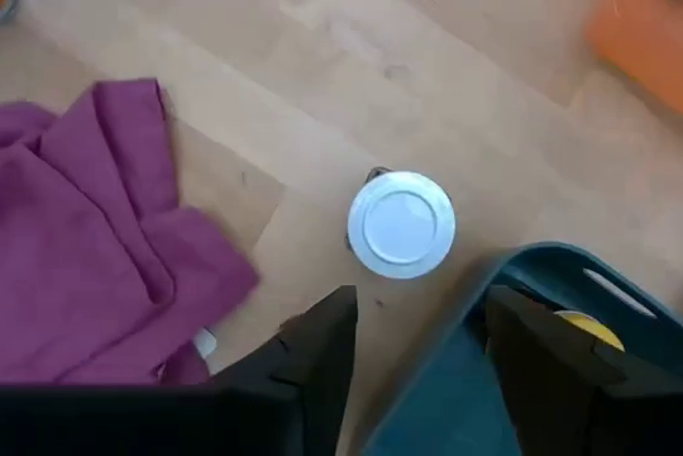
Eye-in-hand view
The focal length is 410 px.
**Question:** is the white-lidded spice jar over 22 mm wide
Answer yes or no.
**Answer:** yes

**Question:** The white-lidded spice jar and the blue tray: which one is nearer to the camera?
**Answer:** Going with the white-lidded spice jar.

